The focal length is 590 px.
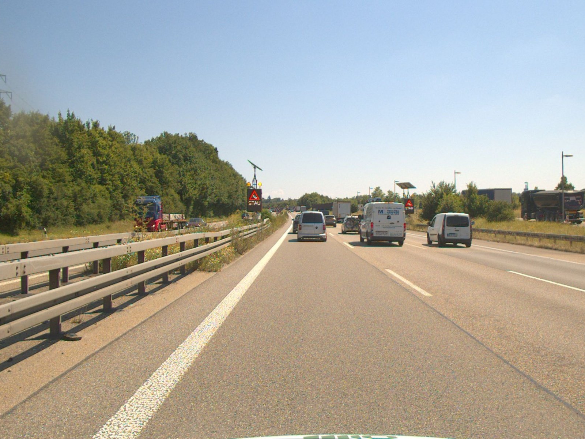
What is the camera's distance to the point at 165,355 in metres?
6.58

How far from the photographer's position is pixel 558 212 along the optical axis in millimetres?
58913

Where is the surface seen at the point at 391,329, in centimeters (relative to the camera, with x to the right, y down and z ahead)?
(136, 144, 808)

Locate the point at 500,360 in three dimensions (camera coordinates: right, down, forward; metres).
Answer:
(2.25, 1.45, 6.30)

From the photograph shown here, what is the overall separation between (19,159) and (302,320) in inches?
2523

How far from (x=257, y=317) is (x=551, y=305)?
17.3ft

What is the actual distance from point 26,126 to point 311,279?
223ft

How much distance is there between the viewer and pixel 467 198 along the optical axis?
67439 millimetres

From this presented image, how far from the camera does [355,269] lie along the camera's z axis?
1687cm

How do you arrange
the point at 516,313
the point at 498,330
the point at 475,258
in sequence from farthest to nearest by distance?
the point at 475,258, the point at 516,313, the point at 498,330

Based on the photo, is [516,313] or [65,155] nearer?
[516,313]

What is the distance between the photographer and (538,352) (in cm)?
669

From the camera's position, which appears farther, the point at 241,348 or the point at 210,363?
the point at 241,348

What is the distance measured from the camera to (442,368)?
19.6ft

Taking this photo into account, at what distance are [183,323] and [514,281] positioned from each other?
9.06m

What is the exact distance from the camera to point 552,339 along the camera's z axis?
7447mm

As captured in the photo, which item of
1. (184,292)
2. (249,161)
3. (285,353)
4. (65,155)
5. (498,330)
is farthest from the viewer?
(65,155)

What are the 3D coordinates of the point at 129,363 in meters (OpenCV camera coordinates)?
(-1.70, 1.43, 6.27)

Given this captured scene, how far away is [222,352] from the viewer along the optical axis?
22.1 ft

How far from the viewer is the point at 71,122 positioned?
7347 cm

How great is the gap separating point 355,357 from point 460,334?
2.00 m

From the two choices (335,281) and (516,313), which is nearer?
(516,313)

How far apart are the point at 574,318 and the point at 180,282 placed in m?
8.46
